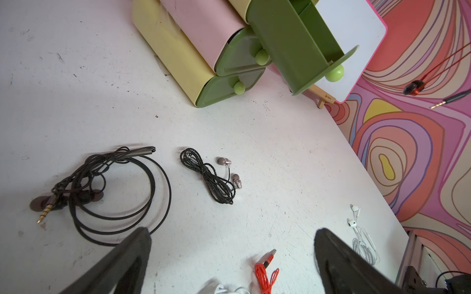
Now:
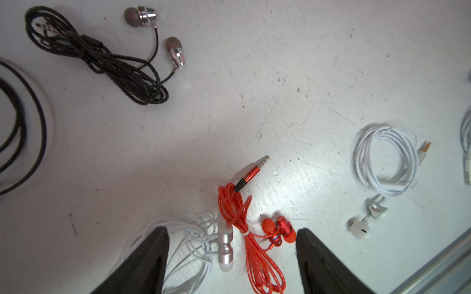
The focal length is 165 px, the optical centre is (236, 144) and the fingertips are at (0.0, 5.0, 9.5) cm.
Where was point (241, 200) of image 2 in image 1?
[266, 277]
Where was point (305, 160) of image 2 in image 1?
[292, 256]
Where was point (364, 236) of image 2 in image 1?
out of view
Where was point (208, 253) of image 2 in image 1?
out of view
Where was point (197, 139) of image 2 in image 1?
[240, 230]
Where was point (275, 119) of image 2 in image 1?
[276, 227]
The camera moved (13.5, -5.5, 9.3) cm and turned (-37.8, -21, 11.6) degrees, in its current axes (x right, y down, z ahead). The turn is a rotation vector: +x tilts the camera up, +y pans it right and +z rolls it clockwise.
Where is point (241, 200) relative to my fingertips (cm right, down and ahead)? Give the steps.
Same point in image 1: (266, 277)
Lens distortion: small
With the camera's turn undone = (266, 277) rotated by (37.8, 21, -11.6) degrees = (336, 141)
Disparity in x = 336 - 241 = 95 px
Pixels from centre = 336 - 236 = 100 px
Depth = (focal length · move right - pixels from centre · move ahead) / disparity = (165 · 13.5 - 100 · 9.3) / 95 = (2227.5 - 930) / 95 = 1297.5 / 95 = 13.7 cm
Right of the camera ≈ 0.4 cm
Down from the camera ≈ 4.4 cm
From the fingertips = (right, down, depth) - fingertips = (0.4, 4.4, 13.7) - (0.0, 5.0, 9.5) = (0.4, -0.6, 4.2) cm
Between the fingers? no
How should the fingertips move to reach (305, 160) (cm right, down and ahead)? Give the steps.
Same point in image 1: (292, 256)
Lens distortion: small
With the camera's turn undone = (292, 256) rotated by (37.8, 21, -11.6) degrees = (368, 122)
Disparity in x = 368 - 305 = 63 px
Pixels from centre = 368 - 236 = 132 px
Depth = (focal length · move right - pixels from centre · move ahead) / disparity = (165 · 13.5 - 132 · 9.3) / 63 = (2227.5 - 1227.6) / 63 = 999.9 / 63 = 15.9 cm
Right of the camera ≈ 6.6 cm
Down from the camera ≈ 1.4 cm
From the fingertips = (right, down, depth) - fingertips = (6.6, 1.4, 15.9) - (0.0, 5.0, 9.5) = (6.6, -3.6, 6.4) cm
Between the fingers? no
